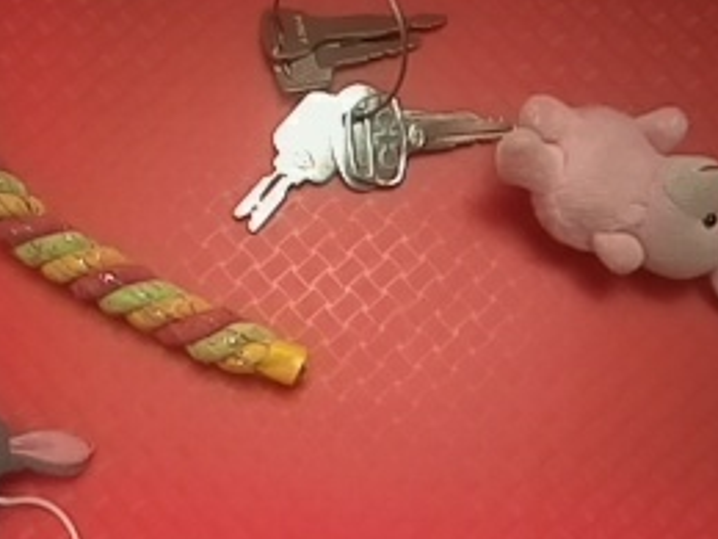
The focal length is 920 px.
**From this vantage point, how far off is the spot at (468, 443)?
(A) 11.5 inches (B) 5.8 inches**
A

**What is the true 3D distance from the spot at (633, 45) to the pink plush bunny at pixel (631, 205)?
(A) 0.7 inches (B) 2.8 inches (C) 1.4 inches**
B

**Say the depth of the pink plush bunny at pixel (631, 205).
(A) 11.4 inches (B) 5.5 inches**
A

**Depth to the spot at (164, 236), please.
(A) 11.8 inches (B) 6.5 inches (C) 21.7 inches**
A

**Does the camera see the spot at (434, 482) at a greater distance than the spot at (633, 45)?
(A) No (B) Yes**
A

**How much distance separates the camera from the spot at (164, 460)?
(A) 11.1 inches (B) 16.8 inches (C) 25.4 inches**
A

